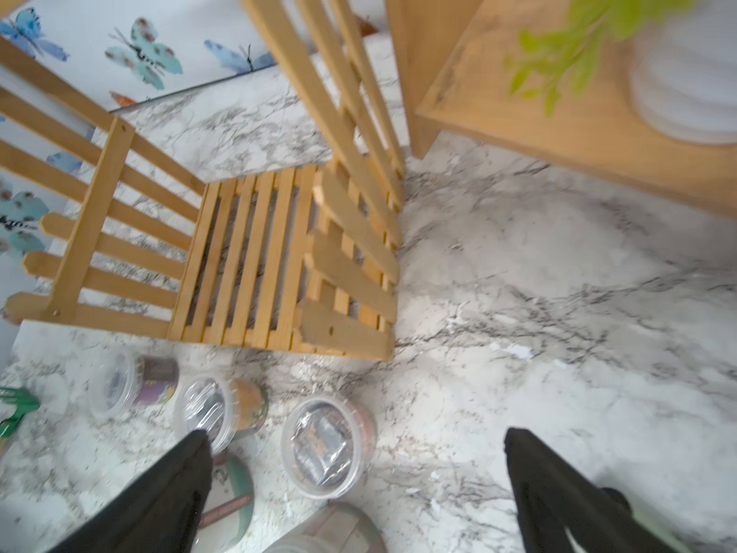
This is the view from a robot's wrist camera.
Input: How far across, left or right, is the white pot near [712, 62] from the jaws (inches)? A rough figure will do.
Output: Right 6 inches.
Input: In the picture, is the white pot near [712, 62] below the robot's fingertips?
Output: No.
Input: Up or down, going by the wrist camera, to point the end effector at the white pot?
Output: Up.
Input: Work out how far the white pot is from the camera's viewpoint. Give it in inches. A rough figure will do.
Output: 6 inches.
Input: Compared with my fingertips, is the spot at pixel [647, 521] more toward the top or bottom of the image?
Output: Bottom.
